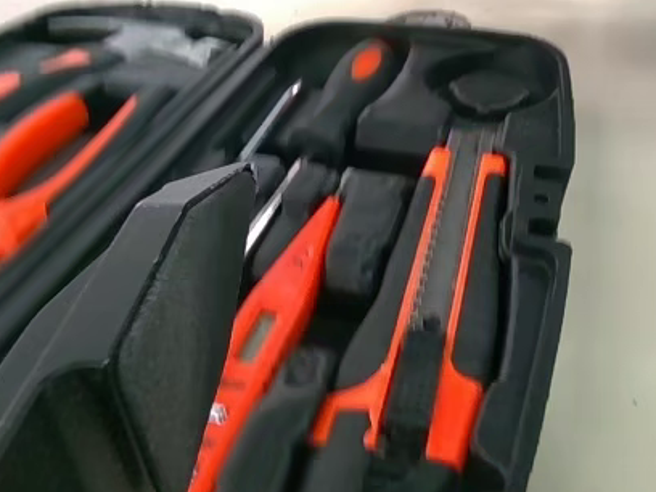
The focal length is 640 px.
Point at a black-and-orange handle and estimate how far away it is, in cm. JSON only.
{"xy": [349, 428], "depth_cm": 15.5}
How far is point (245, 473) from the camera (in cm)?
14.0
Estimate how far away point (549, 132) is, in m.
0.24
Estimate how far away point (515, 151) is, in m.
0.23
